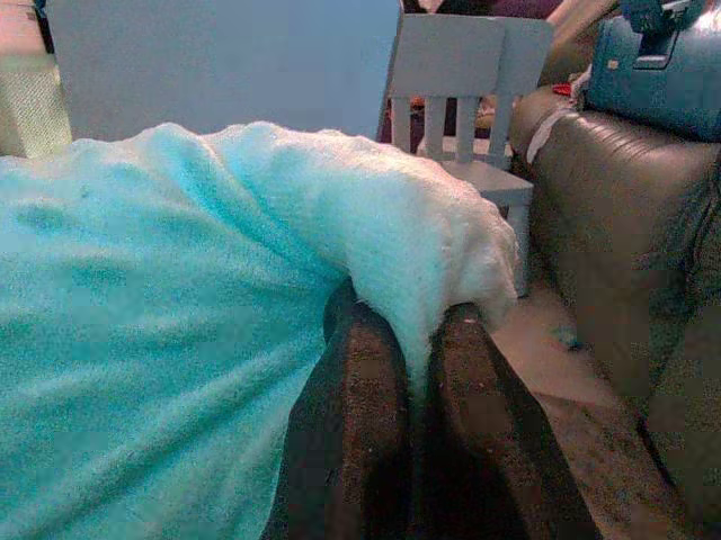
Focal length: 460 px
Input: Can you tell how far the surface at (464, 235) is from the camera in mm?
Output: 85
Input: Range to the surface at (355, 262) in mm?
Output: 84
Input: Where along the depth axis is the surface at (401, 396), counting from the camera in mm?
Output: 64
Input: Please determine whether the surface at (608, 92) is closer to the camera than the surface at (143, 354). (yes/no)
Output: no
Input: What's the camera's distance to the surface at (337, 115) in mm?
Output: 446
